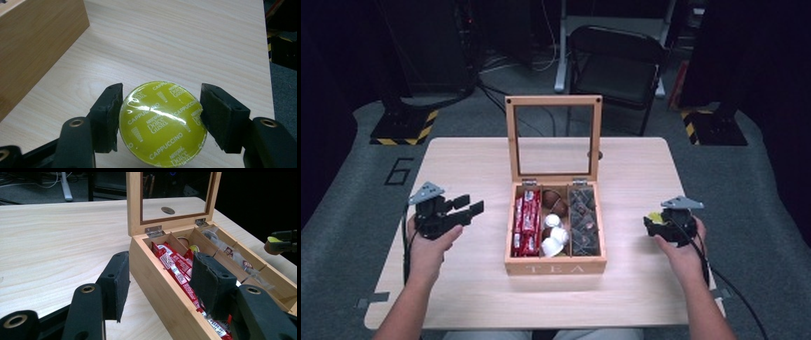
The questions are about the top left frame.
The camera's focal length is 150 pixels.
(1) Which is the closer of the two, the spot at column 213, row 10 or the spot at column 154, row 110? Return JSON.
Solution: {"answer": "spot at column 154, row 110"}
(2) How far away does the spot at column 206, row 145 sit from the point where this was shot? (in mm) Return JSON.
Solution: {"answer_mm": 150}
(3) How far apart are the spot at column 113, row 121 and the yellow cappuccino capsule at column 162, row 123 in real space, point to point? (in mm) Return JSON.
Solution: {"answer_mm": 24}
